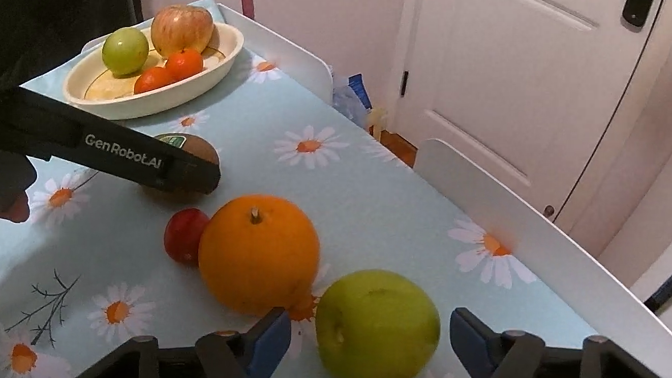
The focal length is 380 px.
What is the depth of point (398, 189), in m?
0.258
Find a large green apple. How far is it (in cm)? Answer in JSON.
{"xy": [377, 326], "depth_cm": 14.0}
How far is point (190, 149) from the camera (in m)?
0.215
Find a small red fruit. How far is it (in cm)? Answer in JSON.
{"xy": [183, 232], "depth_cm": 18.9}
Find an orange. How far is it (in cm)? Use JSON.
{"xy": [259, 246], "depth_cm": 16.1}
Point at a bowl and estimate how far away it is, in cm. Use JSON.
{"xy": [92, 90], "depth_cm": 31.3}
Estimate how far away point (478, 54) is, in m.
1.109
